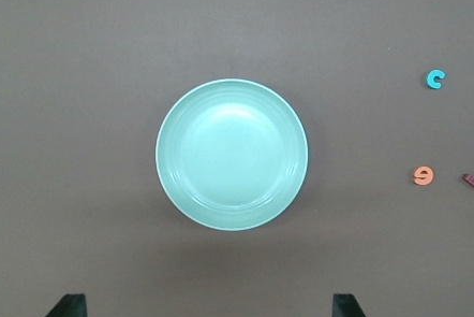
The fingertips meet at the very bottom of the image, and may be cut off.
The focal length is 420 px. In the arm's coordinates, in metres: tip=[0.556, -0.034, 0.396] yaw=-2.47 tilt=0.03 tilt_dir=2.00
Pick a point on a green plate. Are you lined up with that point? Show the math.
Green plate: pixel (232, 154)
Where the gripper would land: (231, 157)
Offset right in the image ≈ 0.001 m
Offset up in the image ≈ 0.004 m
Image right, in the arm's axes = (cos(yaw), sin(yaw)) = (cos(-2.47), sin(-2.47)) = (-0.783, -0.622)
Image up, in the arm's axes = (-sin(yaw), cos(yaw)) = (0.622, -0.783)
Move = offset right * image right + offset up * image up = 0.001 * (-0.783, -0.622) + 0.004 * (0.622, -0.783) = (0.002, -0.004) m
New position = tip + move = (0.556, -0.034) + (0.002, -0.004) = (0.558, -0.038) m
Distance to move = sqrt(0.002^2 + (-0.004)^2) = 0.004 m
Lined up (within 0.02 m)? 0.004 < 0.02, so yes
